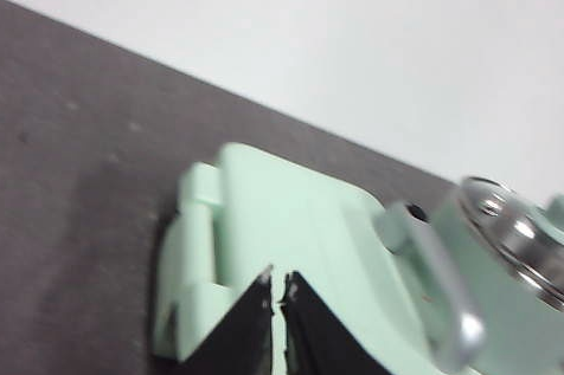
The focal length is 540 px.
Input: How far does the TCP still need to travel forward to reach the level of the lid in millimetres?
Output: ~273 mm.
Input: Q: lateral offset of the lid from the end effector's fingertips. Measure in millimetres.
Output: Right: 203 mm.
